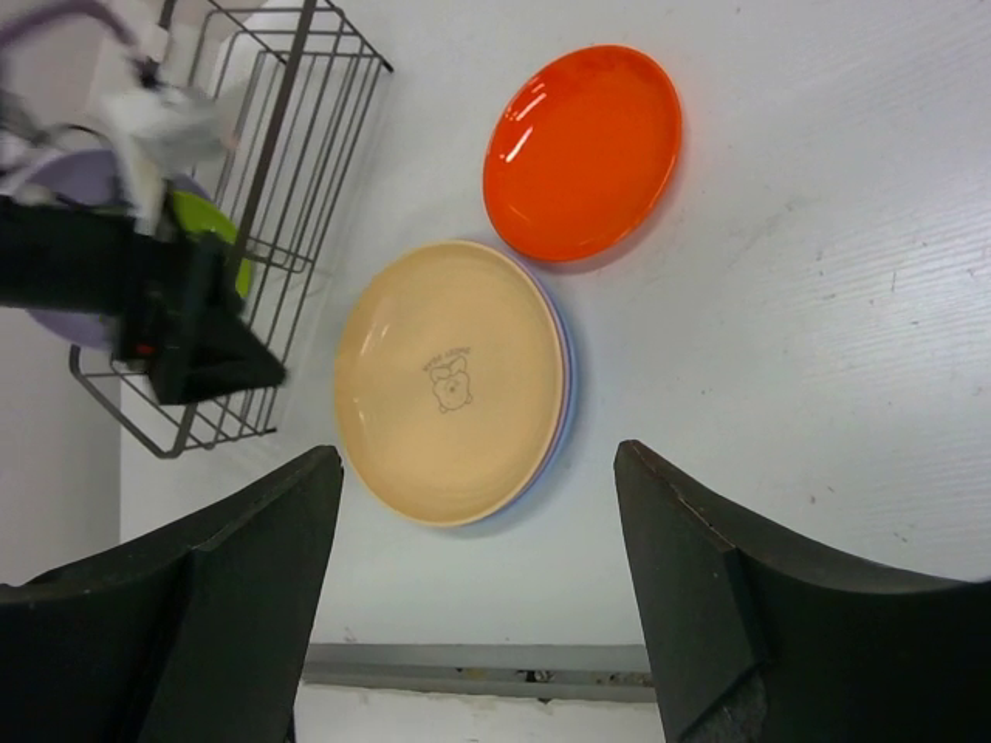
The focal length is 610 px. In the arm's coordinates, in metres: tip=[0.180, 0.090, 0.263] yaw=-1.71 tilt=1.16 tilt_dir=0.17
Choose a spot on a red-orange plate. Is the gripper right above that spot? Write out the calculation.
Red-orange plate: at (586, 140)
Spot straight below the gripper: (744, 474)
Gap right in the image ≈ -0.081 m
Gap up in the image ≈ 0.229 m
Image right, in the arm's axes = (cos(yaw), sin(yaw)) = (cos(-1.71), sin(-1.71)) = (-0.139, -0.990)
Image up, in the arm's axes = (-sin(yaw), cos(yaw)) = (0.990, -0.139)
Move = gap right × image right + gap up × image up = -0.081 × (-0.139, -0.990) + 0.229 × (0.990, -0.139) = (0.238, 0.048) m
New position = tip + move = (0.180, 0.090) + (0.238, 0.048) = (0.418, 0.138) m
Distance to move = √(0.238² + 0.048²) = 0.243 m
Lined up (within 0.02 m)? 0.243 ≥ 0.02, so no
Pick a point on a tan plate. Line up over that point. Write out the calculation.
Tan plate: at (449, 370)
Spot straight below the gripper: (744, 474)
Gap right in the image ≈ -0.194 m
Gap up in the image ≈ 0.080 m
Image right, in the arm's axes = (cos(yaw), sin(yaw)) = (cos(-1.71), sin(-1.71)) = (-0.139, -0.990)
Image up, in the arm's axes = (-sin(yaw), cos(yaw)) = (0.990, -0.139)
Move = gap right × image right + gap up × image up = -0.194 × (-0.139, -0.990) + 0.080 × (0.990, -0.139) = (0.106, 0.181) m
New position = tip + move = (0.180, 0.090) + (0.106, 0.181) = (0.286, 0.271) m
Distance to move = √(0.106² + 0.181²) = 0.210 m
Lined up already (within 0.02 m)? 0.210 ≥ 0.02, so no
